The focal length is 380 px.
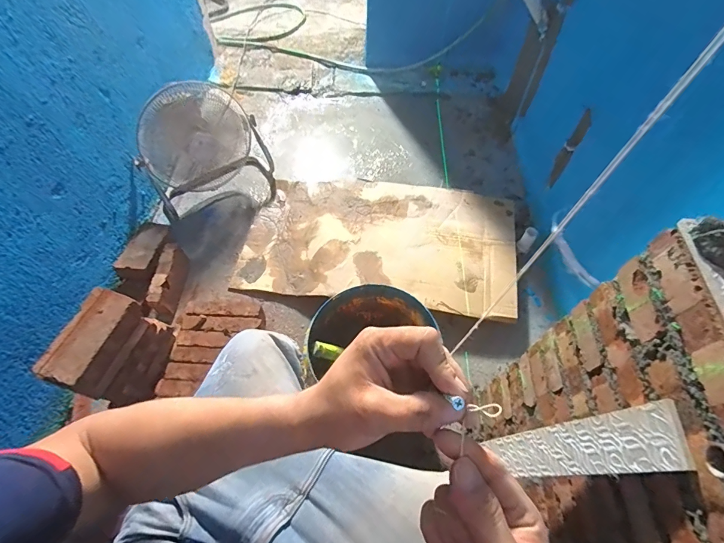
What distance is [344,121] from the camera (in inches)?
72.93

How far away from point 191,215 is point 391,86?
121.4cm

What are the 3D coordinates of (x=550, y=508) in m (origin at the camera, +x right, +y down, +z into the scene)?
(0.331, 0.415, 0.666)

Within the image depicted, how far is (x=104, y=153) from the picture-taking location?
1.184 meters

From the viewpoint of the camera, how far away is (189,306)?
116.4 centimetres

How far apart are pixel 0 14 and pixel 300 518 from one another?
1.224 metres

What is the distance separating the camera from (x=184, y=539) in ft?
1.613

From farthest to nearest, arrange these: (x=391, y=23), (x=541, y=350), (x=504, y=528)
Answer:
(x=391, y=23) → (x=541, y=350) → (x=504, y=528)

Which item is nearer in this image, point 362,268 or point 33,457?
point 33,457

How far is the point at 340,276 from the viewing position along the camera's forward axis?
51.06 inches

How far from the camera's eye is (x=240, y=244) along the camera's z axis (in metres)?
1.427

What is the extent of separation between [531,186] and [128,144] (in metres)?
1.445

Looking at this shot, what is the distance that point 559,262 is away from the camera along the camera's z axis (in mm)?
1241

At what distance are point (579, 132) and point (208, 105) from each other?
152.6 centimetres

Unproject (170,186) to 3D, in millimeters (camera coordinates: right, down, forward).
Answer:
(-775, -345, 1533)

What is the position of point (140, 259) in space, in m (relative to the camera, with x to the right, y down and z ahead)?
(-0.729, -0.038, 1.248)

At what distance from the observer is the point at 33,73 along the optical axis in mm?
921

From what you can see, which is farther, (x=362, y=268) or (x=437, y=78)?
(x=437, y=78)

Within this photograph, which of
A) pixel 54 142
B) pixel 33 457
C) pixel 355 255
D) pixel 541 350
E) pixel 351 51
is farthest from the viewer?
pixel 351 51

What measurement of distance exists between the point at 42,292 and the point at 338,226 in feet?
2.861

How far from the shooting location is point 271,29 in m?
2.292

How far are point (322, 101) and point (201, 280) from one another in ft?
3.769

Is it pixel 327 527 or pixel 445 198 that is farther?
pixel 445 198
